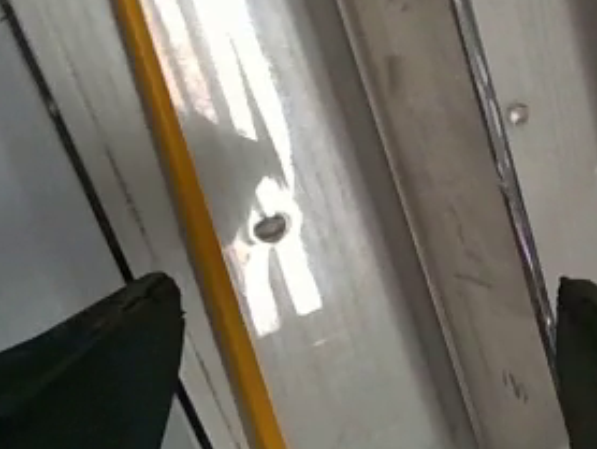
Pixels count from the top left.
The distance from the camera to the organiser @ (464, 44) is 16.5 centimetres.
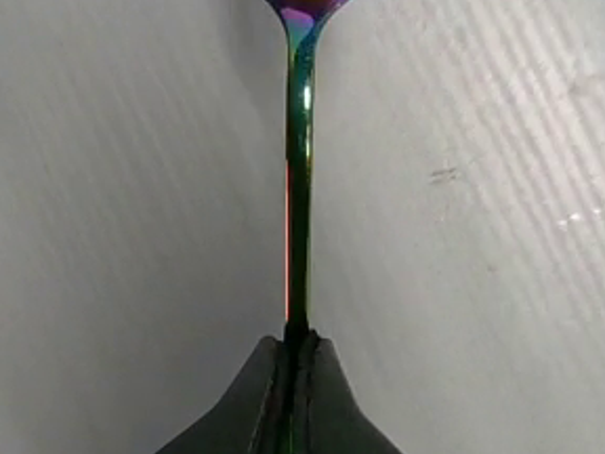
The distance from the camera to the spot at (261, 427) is 9.9 centimetres.
